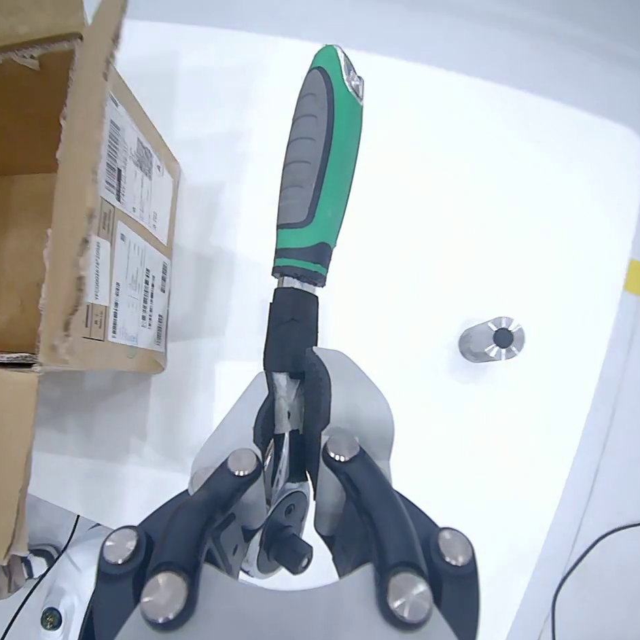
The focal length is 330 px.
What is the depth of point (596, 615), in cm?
83.6
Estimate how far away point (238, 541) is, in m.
0.08
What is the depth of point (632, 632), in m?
0.83
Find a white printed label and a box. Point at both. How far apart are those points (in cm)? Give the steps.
White printed label: pixel (140, 270), depth ≈ 29.7 cm
Box: pixel (29, 185), depth ≈ 36.7 cm
Difference in the image plane ≈ 21.5 cm
Depth difference = 36.7 − 29.7 = 7.0 cm
Total distance = √(difference in the image plane² + depth difference²) = √(21.5² + 7.0²) = 22.6 cm
